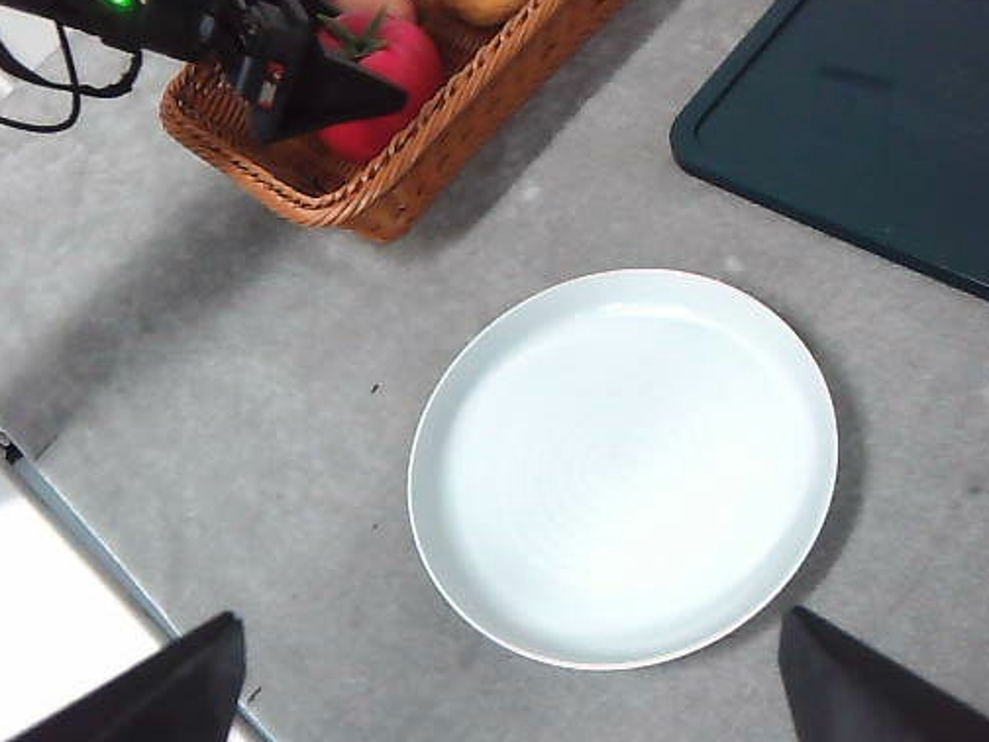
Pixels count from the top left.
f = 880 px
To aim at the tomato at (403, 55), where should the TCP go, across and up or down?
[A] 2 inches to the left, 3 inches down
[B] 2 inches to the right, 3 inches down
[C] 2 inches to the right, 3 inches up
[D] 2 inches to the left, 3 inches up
[D] 2 inches to the left, 3 inches up
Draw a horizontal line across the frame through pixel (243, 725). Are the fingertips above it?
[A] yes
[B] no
[A] yes
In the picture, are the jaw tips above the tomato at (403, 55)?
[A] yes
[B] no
[B] no
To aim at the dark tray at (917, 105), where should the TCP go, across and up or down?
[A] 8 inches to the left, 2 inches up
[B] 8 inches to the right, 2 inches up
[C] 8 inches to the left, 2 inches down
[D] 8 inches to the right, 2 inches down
[B] 8 inches to the right, 2 inches up
